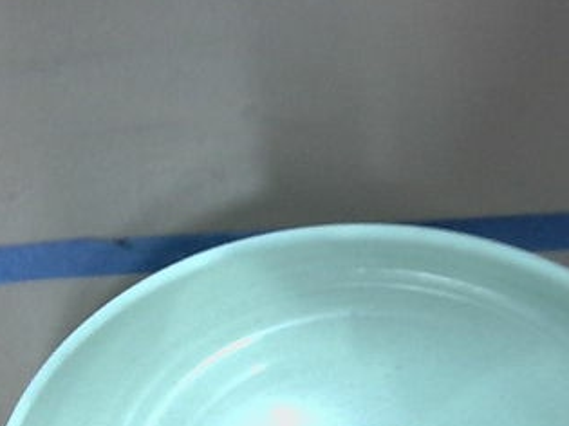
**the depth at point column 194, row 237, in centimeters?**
20.8 cm

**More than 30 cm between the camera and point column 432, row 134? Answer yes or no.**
no

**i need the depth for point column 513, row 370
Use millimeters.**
200 mm

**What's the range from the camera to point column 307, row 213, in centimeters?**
20.4 cm

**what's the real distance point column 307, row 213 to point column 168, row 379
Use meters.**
0.054 m

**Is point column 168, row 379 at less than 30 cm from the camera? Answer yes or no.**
yes

